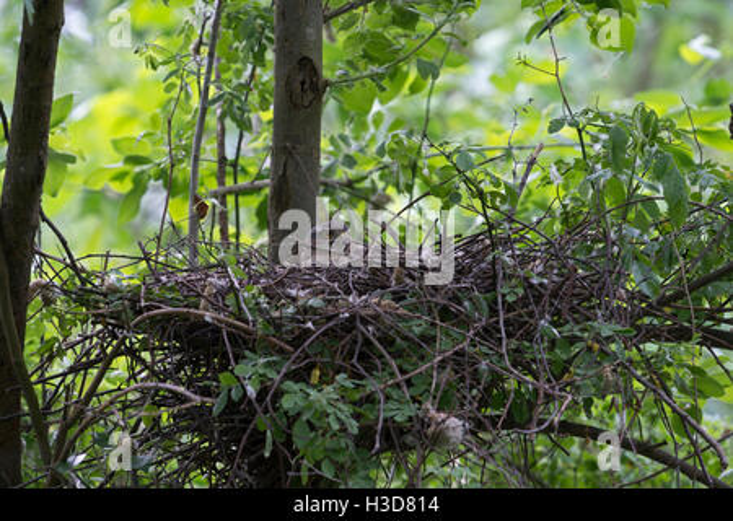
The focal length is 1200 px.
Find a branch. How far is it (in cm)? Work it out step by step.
Position in the image: (645, 453)
Edges: (561, 422), (732, 487)
Span in pixels = sqrt((732 - 561)^2 + (487 - 422)^2) = 183 px
Real span: about 24.2 cm
Distance = focal length * real span / span in pixels = 1200 * 24.2 / 183 = 158.7 cm
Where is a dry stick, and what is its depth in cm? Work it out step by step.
Position in the image: (222, 166)
Edges: (219, 59), (223, 246)
Span in pixels = sqrt((223 - 219)^2 + (246 - 59)^2) = 187 px
Real span: about 32.3 cm
Distance = focal length * real span / span in pixels = 1200 * 32.3 / 187 = 207.3 cm
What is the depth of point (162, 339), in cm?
153.8
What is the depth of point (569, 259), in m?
1.569
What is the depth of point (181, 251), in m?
1.749
